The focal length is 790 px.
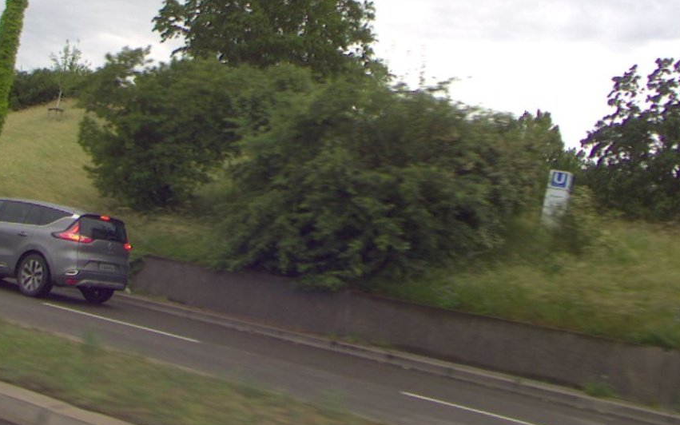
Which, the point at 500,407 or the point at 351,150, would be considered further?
the point at 351,150

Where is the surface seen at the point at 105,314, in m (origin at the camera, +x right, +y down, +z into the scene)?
(-3.84, 1.61, 12.48)

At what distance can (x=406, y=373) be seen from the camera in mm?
12363

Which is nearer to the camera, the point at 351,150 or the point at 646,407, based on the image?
the point at 646,407

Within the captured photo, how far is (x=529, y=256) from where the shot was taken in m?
16.7

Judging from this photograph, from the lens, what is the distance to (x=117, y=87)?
61.5 ft

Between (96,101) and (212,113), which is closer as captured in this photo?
(96,101)

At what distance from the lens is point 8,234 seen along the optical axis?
1334cm

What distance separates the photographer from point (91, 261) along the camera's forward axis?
12.6m

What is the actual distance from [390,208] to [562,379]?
12.1 ft

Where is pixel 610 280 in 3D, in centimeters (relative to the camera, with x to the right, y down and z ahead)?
(449, 111, 1437)

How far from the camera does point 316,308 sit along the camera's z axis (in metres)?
14.7

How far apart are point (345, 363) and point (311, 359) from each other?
744 millimetres

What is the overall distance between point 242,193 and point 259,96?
2232mm

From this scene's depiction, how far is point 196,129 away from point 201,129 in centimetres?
12

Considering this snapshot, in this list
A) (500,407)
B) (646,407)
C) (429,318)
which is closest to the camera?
(500,407)

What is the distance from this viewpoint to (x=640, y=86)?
48546 millimetres

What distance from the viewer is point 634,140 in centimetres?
4675

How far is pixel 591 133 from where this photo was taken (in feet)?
155

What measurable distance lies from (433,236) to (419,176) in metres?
1.34

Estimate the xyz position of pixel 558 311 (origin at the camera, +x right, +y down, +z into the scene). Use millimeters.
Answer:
(3427, 1531, 13462)

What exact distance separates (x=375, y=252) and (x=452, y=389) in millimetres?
3873

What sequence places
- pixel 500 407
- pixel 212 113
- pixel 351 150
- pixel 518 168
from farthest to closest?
pixel 212 113, pixel 518 168, pixel 351 150, pixel 500 407
